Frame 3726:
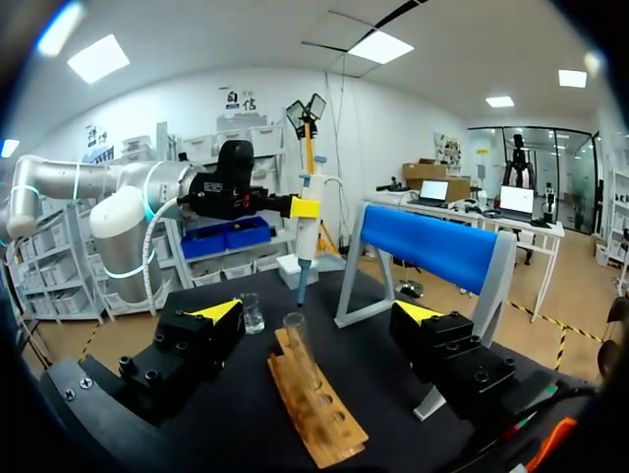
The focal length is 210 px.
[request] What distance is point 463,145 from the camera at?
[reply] 407.5 cm
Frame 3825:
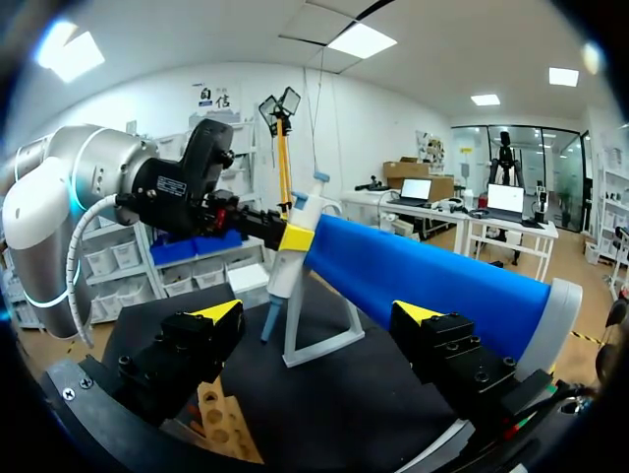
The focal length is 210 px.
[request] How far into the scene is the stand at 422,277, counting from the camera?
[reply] 11.3 cm
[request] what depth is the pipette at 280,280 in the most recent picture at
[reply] 22.4 cm
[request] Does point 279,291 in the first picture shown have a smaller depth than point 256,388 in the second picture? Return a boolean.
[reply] false
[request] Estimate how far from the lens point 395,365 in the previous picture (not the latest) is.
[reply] 30.4 cm
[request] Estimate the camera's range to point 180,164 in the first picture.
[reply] 25.9 cm
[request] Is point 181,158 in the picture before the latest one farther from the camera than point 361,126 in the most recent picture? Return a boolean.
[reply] false
